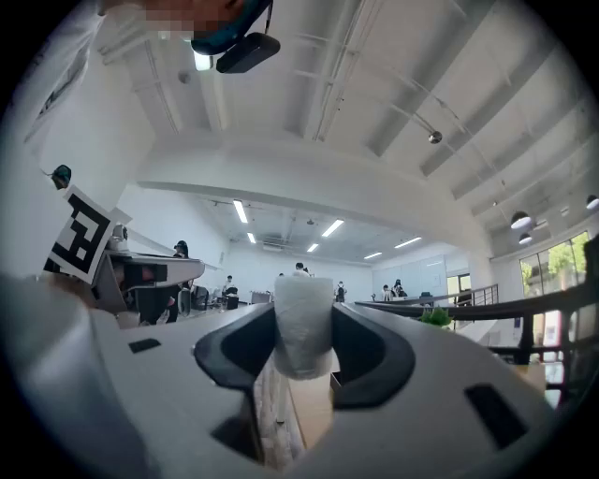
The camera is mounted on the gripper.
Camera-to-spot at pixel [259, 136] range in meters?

1.94

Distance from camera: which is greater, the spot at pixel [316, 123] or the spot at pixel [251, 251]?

spot at pixel [251, 251]

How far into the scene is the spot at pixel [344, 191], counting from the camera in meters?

1.89

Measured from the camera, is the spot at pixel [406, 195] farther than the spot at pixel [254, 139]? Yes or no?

yes

